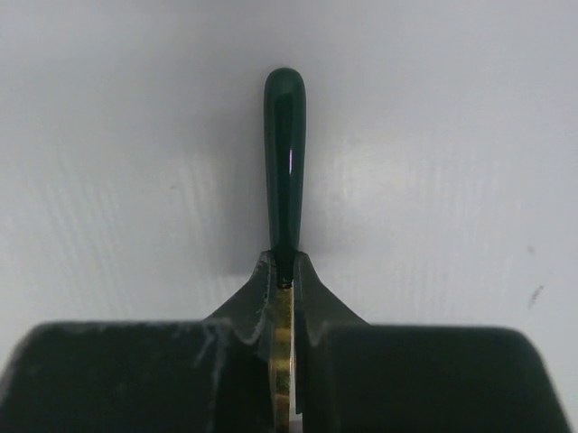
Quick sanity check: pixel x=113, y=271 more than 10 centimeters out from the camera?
Yes.
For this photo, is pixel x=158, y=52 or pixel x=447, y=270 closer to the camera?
Pixel x=158, y=52.
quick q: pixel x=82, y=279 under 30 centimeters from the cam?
Yes.
